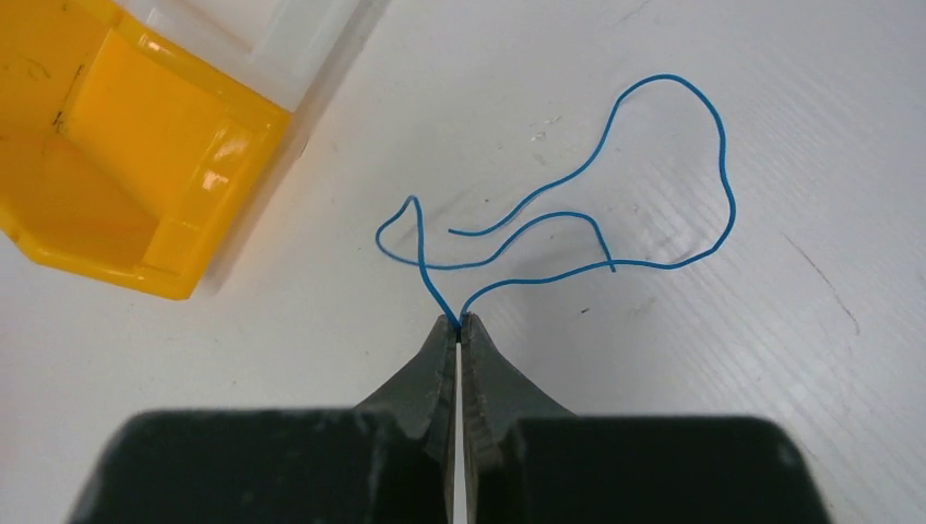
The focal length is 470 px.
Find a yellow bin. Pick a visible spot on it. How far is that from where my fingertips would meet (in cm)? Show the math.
Where the fingertips would meet: at (453, 316), depth ≈ 14.9 cm
Yellow bin: at (140, 137), depth ≈ 30.2 cm
Forward = object depth − fingertip depth = 30.2 − 14.9 = 15.3 cm
Right of the fingertips ≈ -20.1 cm
Down from the fingertips ≈ -9.6 cm
Straight-line distance = √(forward² + right² + down²) = √(15.3² + (-20.1)² + (-9.6)²) = 27.0 cm
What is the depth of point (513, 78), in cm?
23.8
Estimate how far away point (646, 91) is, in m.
0.220
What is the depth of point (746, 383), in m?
0.206
